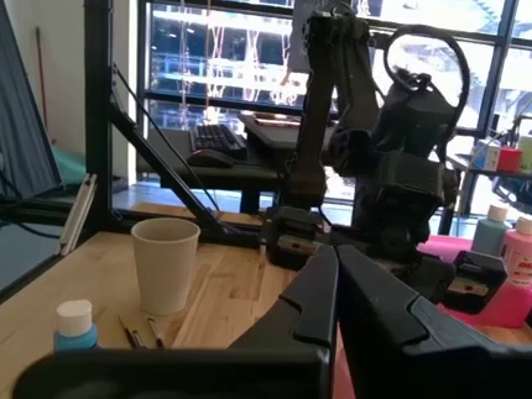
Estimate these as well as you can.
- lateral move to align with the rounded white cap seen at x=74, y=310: 205 mm left
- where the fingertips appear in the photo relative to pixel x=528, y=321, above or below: Above
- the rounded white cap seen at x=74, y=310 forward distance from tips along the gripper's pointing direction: 186 mm
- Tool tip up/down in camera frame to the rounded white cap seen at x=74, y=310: Down
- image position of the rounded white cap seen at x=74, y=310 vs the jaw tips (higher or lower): Lower
